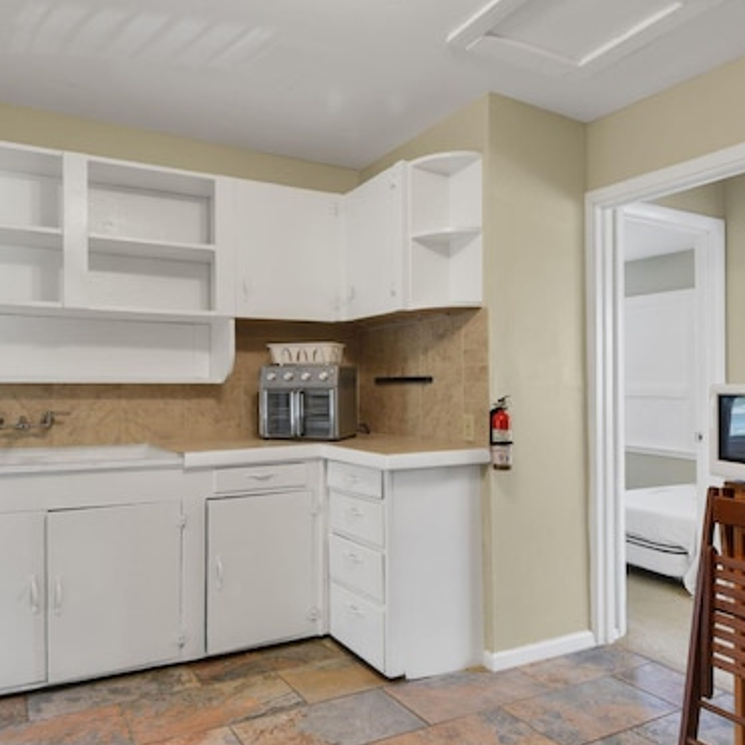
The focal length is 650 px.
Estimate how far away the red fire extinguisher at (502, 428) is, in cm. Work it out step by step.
Edges: (499, 397), (505, 470)
True size ≈ 30.7 cm
Size in pixels = √((505 − 499)² + (470 − 397)²) = 73 px
Distance = focal length × true size / size in pixels = 650 × 30.7 / 73 = 273.4 cm
